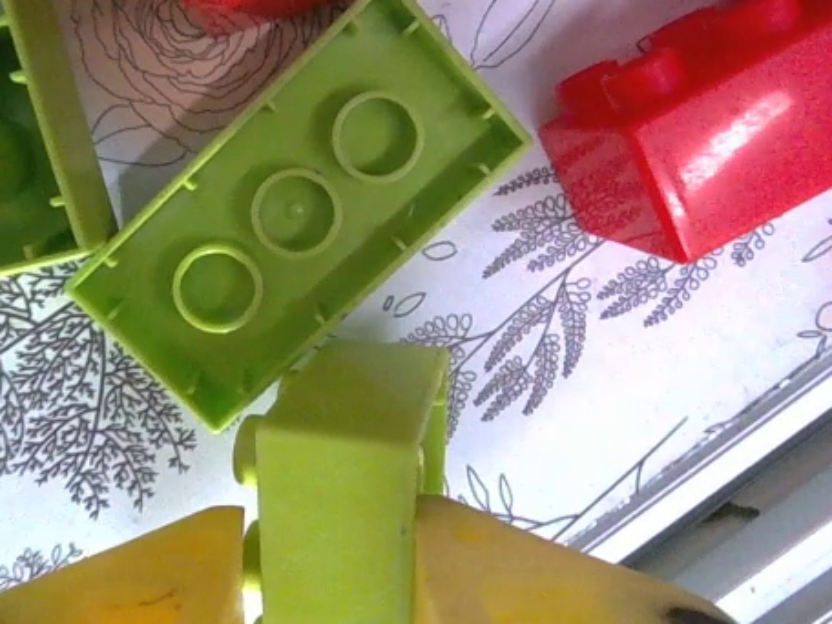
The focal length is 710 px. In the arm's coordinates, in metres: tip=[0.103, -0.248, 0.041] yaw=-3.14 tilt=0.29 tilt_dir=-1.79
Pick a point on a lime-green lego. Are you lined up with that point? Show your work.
Lime-green lego: at (378, 132)
Spot straight below the gripper: (328, 538)
Offset right in the image ≈ 0.009 m
Offset up in the image ≈ 0.053 m
Image right, in the arm's axes = (cos(yaw), sin(yaw)) = (cos(-3.14), sin(-3.14)) = (-1.000, -0.002)
Image up, in the arm's axes = (-sin(yaw), cos(yaw)) = (0.002, -1.000)
Move = offset right · image right + offset up · image up = 0.009 · (-1.000, -0.002) + 0.053 · (0.002, -1.000) = (-0.009, -0.053) m
Target = tip + move = (0.103, -0.248) + (-0.009, -0.053) = (0.094, -0.301) m
Distance to move = √((-0.009)² + (-0.053)²) = 0.054 m
Lined up (within 0.02 m)? 0.054 ≥ 0.02, so no
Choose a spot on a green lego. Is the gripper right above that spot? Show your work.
Green lego: at (338, 449)
Spot straight below the gripper: (328, 538)
Offset right in the image ≈ 0.000 m
Offset up in the image ≈ 0.018 m
Image right, in the arm's axes = (cos(yaw), sin(yaw)) = (cos(-3.14), sin(-3.14)) = (-1.000, -0.002)
Image up, in the arm's axes = (-sin(yaw), cos(yaw)) = (0.002, -1.000)
Move = offset right · image right + offset up · image up = 0.000 · (-1.000, -0.002) + 0.018 · (0.002, -1.000) = (0.000, -0.018) m
Target = tip + move = (0.103, -0.248) + (0.000, -0.018) = (0.103, -0.266) m
Distance to move = √(0.000² + (-0.018)²) = 0.018 m
Lined up (within 0.02 m)? 0.018 < 0.02, so yes
